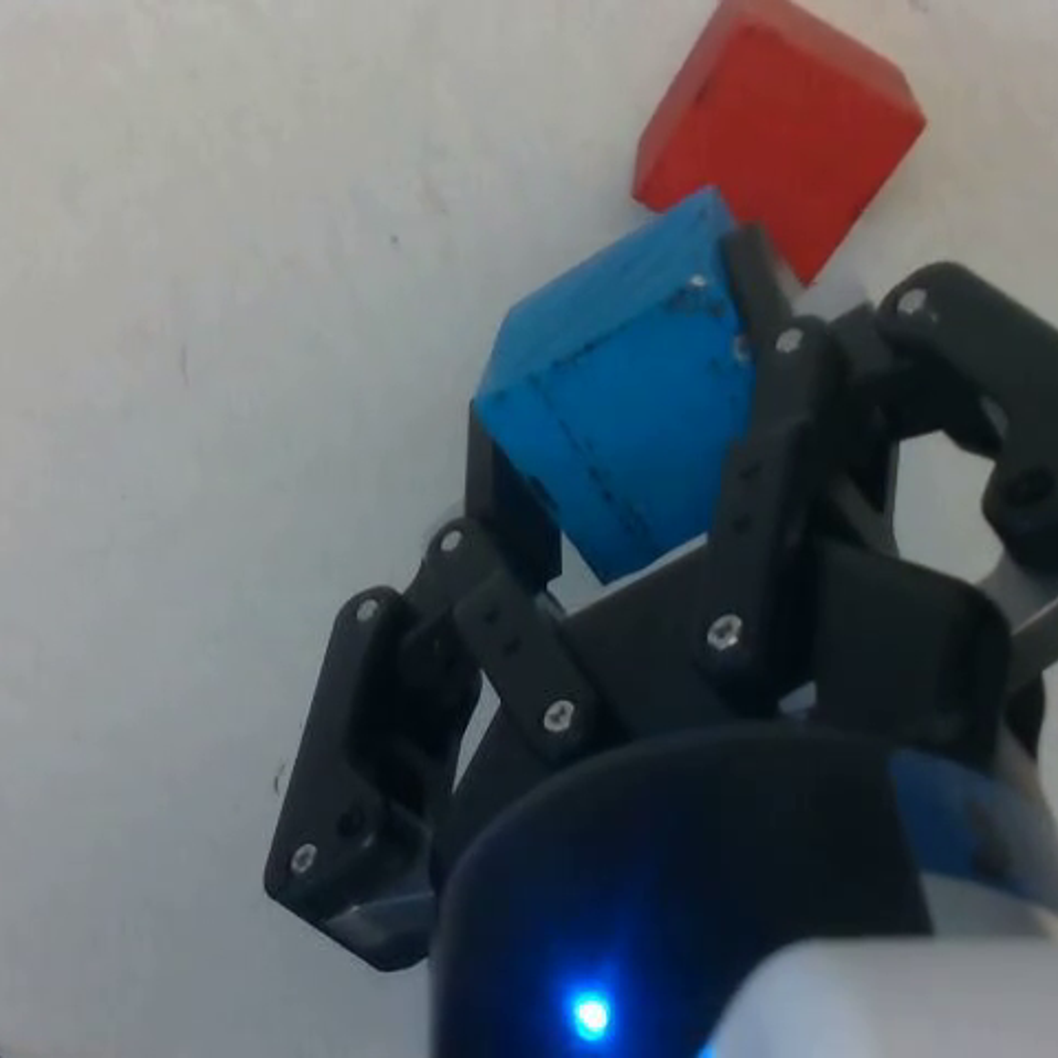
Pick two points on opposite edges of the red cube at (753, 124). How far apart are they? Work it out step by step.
True size ≈ 5.7 cm
Endpoints: (677, 79), (873, 194)
Size in the image = sqrt((873 - 677)^2 + (194 - 79)^2) = 227 px
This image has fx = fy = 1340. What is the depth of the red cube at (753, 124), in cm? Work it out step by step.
Depth = focal length * true size / size in the image = 1340 * 5.7 / 227 = 33.6 cm
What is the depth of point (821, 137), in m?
0.313
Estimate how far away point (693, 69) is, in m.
0.331
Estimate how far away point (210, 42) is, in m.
0.368
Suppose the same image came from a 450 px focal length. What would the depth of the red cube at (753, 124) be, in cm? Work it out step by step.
Depth = focal length * true size / size in the image = 450 * 5.7 / 227 = 11.3 cm
